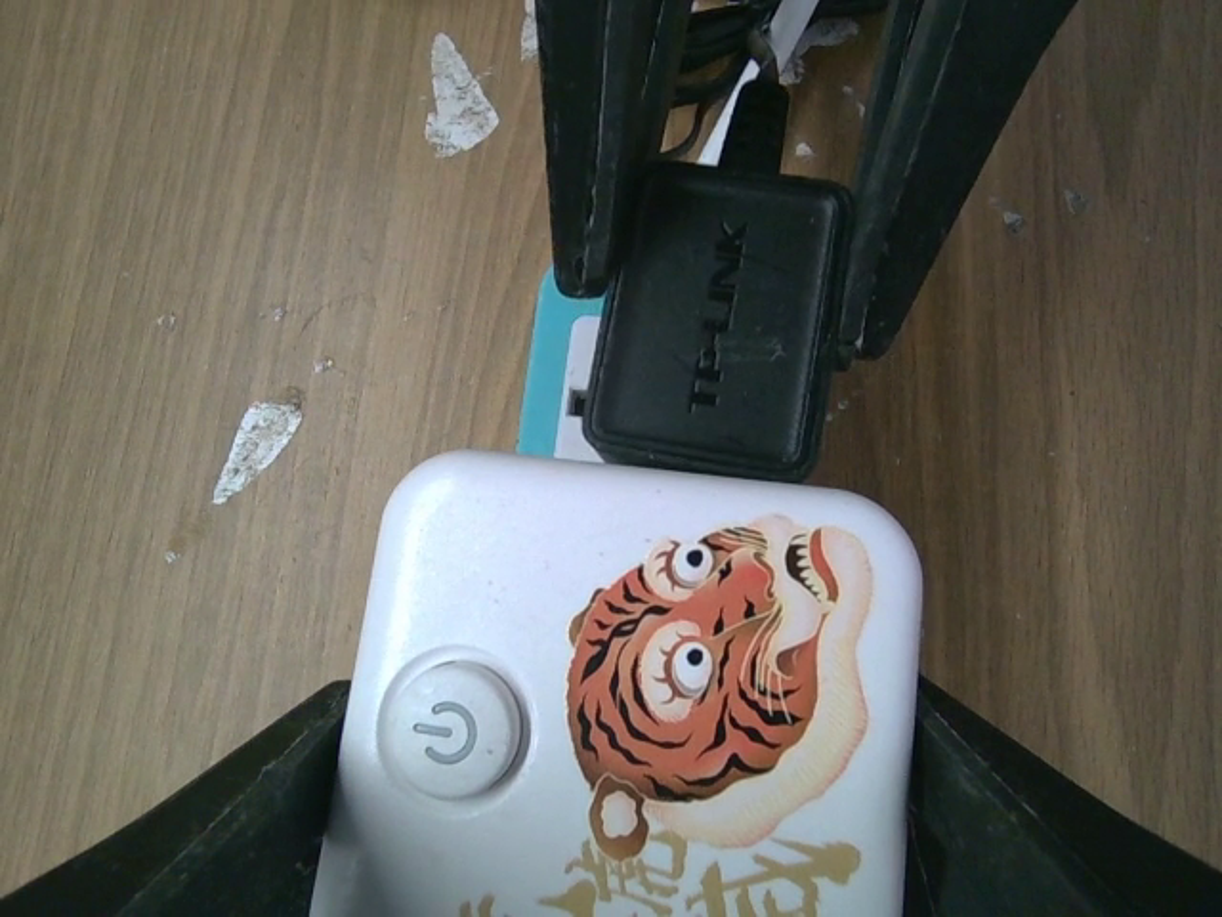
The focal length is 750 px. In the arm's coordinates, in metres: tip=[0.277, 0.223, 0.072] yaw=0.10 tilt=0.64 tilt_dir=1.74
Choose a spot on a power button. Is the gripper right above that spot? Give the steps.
Power button: at (451, 717)
Spot straight below the gripper: (617, 718)
Gap right in the image ≈ -0.015 m
Gap up in the image ≈ 0.004 m
Image right, in the arm's axes = (cos(yaw), sin(yaw)) = (cos(0.10), sin(0.10)) = (0.995, 0.100)
Image up, in the arm's axes = (-sin(yaw), cos(yaw)) = (-0.100, 0.995)
Move = gap right × image right + gap up × image up = -0.015 × (0.995, 0.100) + 0.004 × (-0.100, 0.995) = (-0.015, 0.002) m
Target = tip + move = (0.277, 0.223) + (-0.015, 0.002) = (0.262, 0.225) m
Distance to move = √((-0.015)² + 0.002²) = 0.015 m
Lined up (within 0.02 m)? 0.015 < 0.02, so yes
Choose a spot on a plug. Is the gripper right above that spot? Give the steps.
Plug: at (715, 358)
Spot straight below the gripper: (617, 718)
Gap right in the image ≈ 0.012 m
Gap up in the image ≈ 0.041 m
Image right, in the arm's axes = (cos(yaw), sin(yaw)) = (cos(0.10), sin(0.10)) = (0.995, 0.100)
Image up, in the arm's axes = (-sin(yaw), cos(yaw)) = (-0.100, 0.995)
Move = gap right × image right + gap up × image up = 0.012 × (0.995, 0.100) + 0.041 × (-0.100, 0.995) = (0.008, 0.042) m
Target = tip + move = (0.277, 0.223) + (0.008, 0.042) = (0.285, 0.265) m
Distance to move = √(0.008² + 0.042²) = 0.043 m
Lined up (within 0.02 m)? 0.043 ≥ 0.02, so no
